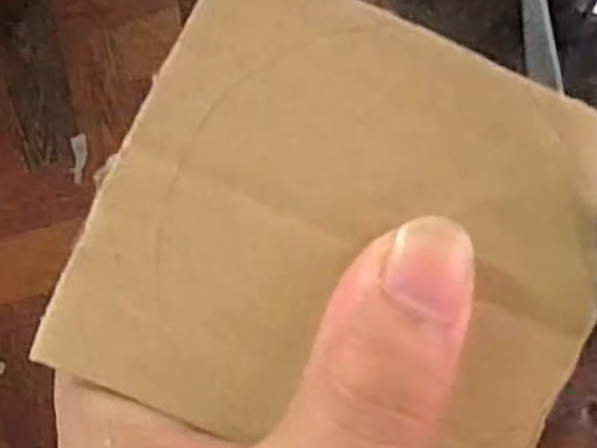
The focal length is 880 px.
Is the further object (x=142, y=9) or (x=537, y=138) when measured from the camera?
(x=142, y=9)

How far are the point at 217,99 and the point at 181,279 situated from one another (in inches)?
1.22

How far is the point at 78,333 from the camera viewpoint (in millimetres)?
150

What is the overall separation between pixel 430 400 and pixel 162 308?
47 millimetres

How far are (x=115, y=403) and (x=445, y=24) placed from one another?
988 mm

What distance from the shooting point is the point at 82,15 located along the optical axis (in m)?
1.012

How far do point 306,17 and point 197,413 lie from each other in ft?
0.227

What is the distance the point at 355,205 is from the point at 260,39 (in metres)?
0.032

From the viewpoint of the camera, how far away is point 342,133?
0.484 feet

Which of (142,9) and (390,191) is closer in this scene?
(390,191)

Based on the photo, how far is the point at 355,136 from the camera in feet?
0.484

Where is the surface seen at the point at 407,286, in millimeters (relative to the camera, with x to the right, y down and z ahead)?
(17, 10, 142)

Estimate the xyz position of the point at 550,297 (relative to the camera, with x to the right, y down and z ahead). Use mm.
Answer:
(42, 12, 153)

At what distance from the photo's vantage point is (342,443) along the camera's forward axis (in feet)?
0.436

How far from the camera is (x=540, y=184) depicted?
0.151m

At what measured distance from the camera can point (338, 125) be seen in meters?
0.147

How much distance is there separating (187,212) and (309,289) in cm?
2.5

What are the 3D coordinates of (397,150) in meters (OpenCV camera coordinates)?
(0.016, -0.012, 0.148)

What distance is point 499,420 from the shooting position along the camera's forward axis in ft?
0.507

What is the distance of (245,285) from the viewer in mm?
151
